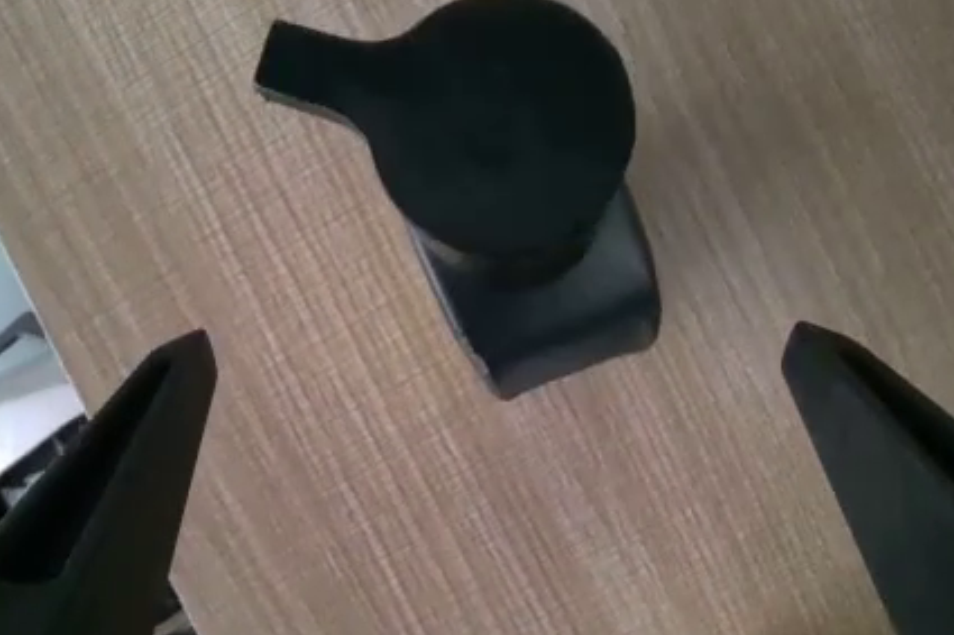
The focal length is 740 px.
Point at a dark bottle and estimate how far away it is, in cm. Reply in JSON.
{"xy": [519, 180], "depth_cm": 8.5}
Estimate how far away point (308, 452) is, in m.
0.23
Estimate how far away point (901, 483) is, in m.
0.09
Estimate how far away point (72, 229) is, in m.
0.24
